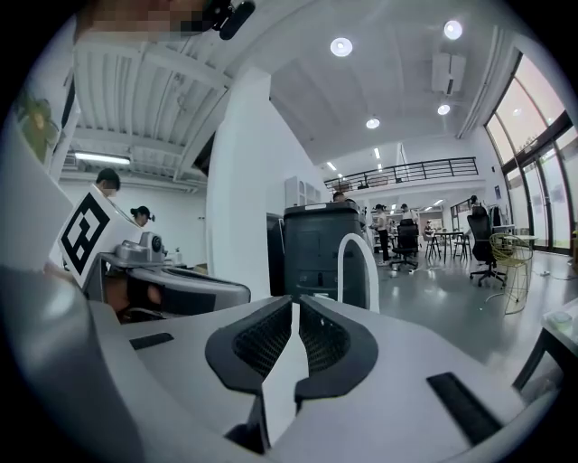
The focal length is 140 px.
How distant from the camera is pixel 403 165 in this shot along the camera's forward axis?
14.029 feet

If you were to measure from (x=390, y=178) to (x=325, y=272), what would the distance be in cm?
597.5

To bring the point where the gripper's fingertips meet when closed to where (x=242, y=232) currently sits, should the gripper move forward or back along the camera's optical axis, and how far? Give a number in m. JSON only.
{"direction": "forward", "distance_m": 0.551}

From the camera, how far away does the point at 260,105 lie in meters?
0.747

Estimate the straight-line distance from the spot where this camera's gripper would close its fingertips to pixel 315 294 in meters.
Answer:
0.819

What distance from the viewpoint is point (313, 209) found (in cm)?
80.9

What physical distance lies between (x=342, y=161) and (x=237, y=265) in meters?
6.631

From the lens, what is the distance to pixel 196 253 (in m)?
3.323

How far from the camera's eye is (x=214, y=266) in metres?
0.700

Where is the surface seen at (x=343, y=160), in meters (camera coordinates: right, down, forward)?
(2.254, -3.251, 5.708)

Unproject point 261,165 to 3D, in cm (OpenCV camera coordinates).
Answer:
(-20.0, -38.8, 75.9)

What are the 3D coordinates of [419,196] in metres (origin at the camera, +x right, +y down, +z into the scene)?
(4.722, -1.296, 4.025)

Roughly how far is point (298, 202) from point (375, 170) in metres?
4.796

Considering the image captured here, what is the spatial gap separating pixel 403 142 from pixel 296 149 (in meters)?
4.821

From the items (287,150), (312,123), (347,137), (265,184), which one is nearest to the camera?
(265,184)

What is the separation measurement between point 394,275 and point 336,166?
539.9 cm

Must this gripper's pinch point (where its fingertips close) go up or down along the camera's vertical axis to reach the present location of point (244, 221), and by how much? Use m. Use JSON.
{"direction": "up", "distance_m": 0.102}

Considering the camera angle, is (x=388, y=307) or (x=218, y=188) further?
(x=388, y=307)

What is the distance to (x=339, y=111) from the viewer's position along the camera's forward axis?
3.469m

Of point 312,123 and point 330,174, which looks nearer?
point 312,123

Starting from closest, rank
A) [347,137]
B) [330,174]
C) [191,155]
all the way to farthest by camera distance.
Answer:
[191,155] → [347,137] → [330,174]

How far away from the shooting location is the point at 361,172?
5424 millimetres

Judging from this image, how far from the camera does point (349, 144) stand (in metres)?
4.927

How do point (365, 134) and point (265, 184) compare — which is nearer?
point (265, 184)

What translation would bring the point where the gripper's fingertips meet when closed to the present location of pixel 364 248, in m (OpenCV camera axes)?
(0.144, -0.019, 0.144)

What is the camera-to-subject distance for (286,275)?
3.031ft

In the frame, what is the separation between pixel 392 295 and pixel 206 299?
2222 mm
